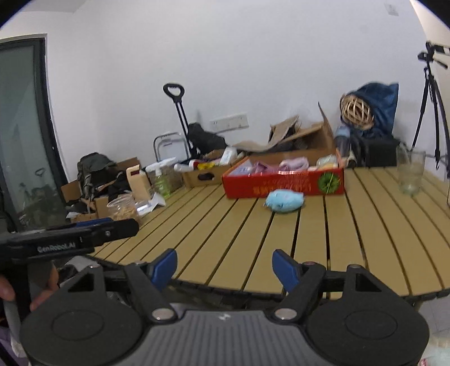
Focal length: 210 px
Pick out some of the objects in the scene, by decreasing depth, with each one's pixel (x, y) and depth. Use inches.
- black backpack: [95, 170], 58.3 in
- black backpack: [206, 142], 44.6 in
- woven rattan ball: [355, 111], 32.9 in
- beige plastic bottle: [140, 185], 30.9 in
- pink cloth: [299, 164], 25.1 in
- clear plastic jar: [124, 207], 21.9 in
- red cardboard box: [331, 181], 17.8 in
- light blue cloth bundle: [281, 200], 17.8 in

